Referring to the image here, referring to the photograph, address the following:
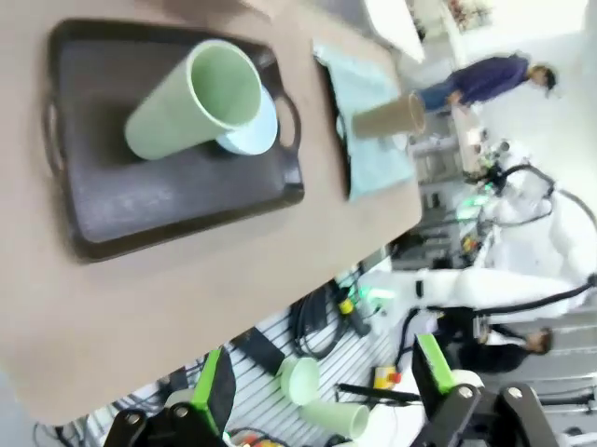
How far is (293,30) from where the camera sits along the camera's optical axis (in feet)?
2.072

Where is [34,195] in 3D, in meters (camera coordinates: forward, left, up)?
(0.269, 0.264, 0.034)

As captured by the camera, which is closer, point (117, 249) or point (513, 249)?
point (117, 249)

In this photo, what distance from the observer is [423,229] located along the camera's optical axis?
8.500 feet

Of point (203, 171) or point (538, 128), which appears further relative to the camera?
point (538, 128)

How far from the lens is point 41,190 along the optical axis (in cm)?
27.5

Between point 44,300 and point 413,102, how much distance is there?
0.779 m

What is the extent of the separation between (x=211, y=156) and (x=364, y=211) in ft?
1.448

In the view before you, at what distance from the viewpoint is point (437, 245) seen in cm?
269.1

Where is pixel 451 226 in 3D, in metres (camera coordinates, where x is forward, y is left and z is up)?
(2.317, -1.130, 0.015)

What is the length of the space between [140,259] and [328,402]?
608mm

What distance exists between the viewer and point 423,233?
271.8 centimetres

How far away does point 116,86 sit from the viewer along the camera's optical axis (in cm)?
34.6

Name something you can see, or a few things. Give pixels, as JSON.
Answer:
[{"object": "green cup", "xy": [196, 99]}]

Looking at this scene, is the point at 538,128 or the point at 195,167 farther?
the point at 538,128

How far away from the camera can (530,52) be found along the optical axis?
299.9cm

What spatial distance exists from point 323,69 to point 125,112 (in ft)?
1.615

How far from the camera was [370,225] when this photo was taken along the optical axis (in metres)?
0.818
